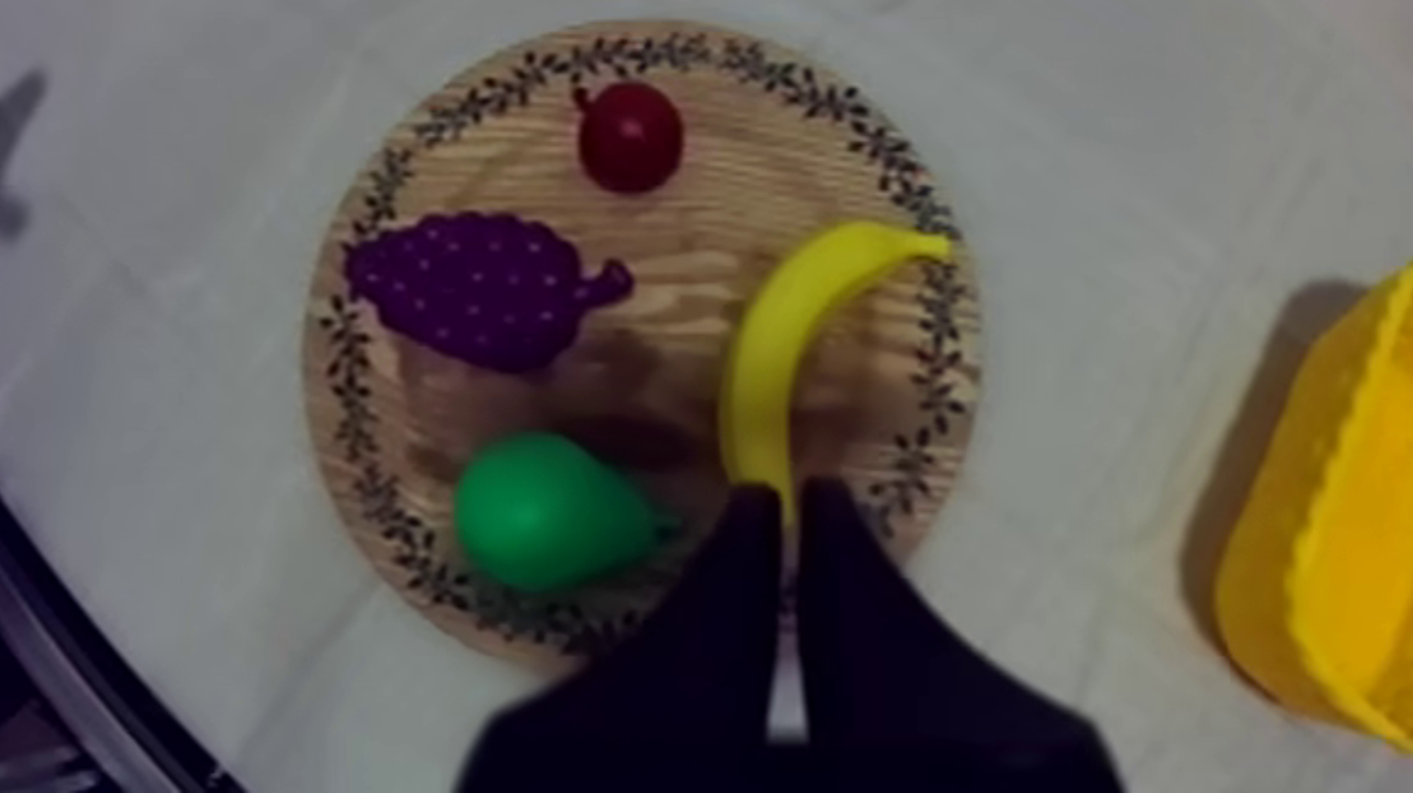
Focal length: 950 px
Q1. Which appears later when sweeping across the photo from left to right, the curved yellow banana or the small red fruit at <633, 132>?
A1. the curved yellow banana

Q2. Scanning the image column by column from left to right, which do you reach first, the curved yellow banana or the small red fruit at <633, 132>?
A2. the small red fruit

Q3. If the image were mistakenly rotated 180 degrees, which side of centre would the yellow lattice basket at <1411, 533> land on, left or right?
A3. left

